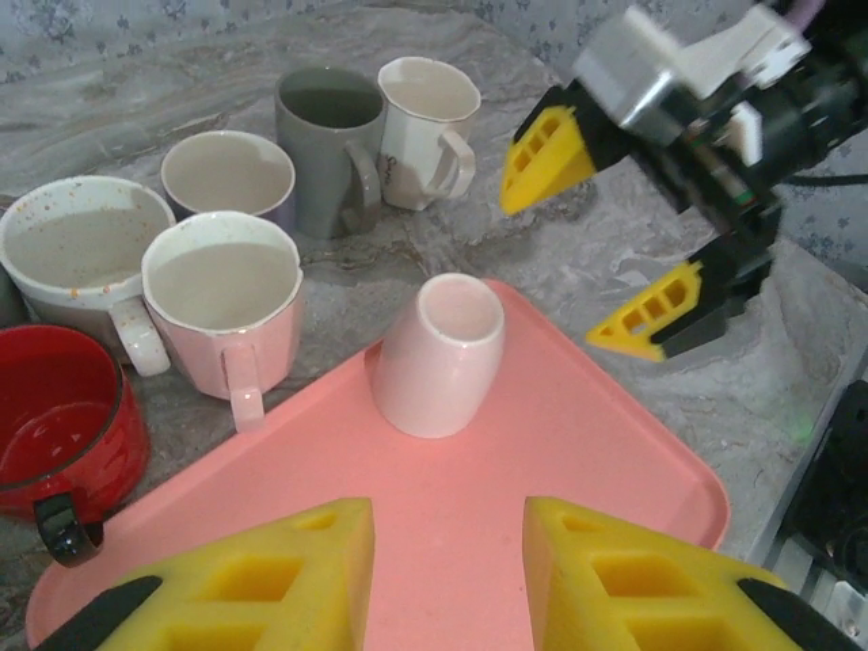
[request] Wedging a spacer between the red mug at (x=73, y=437) and the pink handle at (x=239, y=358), should it be placed just right or left of the pink handle in the image?
[reply] left
[request] Pushing a blind up over this picture from the bottom, which disappears first: the red mug at (x=73, y=437) or the cream mug at (x=221, y=274)?
[reply] the red mug
[request] If this photo were flipped upside down, would the cream mug at (x=221, y=274) appear below the red mug at (x=73, y=437)?
[reply] yes
[request] A box must be placed so both the pink handle and the red mug at (x=73, y=437) are to its left in the image. Which one should it sit just beside, the pink handle or the red mug at (x=73, y=437)?
[reply] the pink handle
